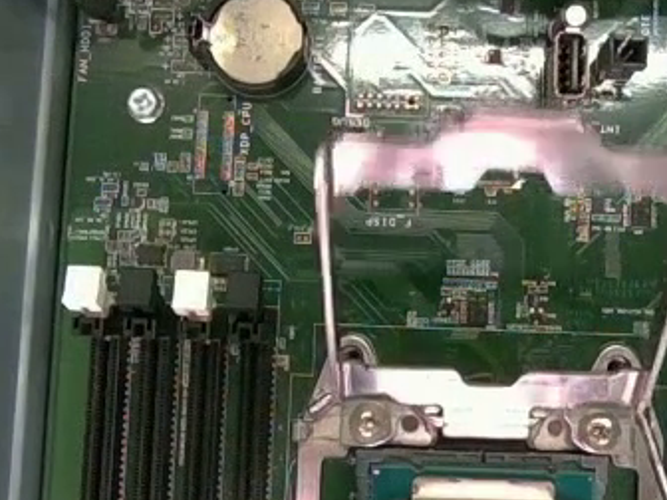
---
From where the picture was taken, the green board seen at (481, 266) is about 165 mm away.
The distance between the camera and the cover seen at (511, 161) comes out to 165 mm.
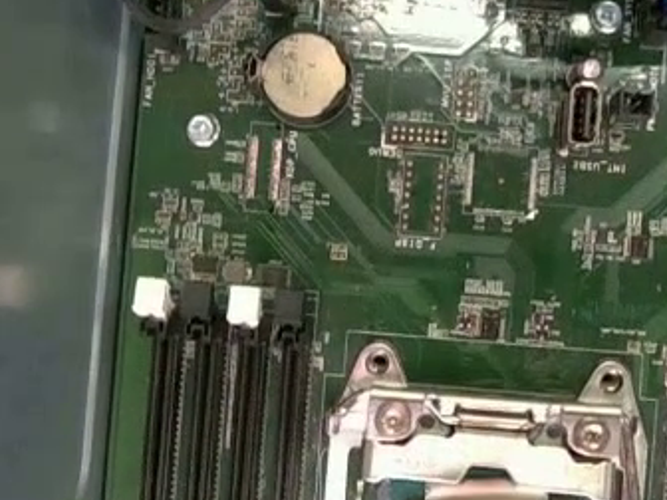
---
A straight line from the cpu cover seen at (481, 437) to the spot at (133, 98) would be 115 mm long.
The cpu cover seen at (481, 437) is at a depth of 179 mm.
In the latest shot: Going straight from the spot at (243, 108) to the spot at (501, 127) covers 62 mm.
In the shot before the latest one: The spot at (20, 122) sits 162 mm from the camera.
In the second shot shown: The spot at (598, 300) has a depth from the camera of 183 mm.
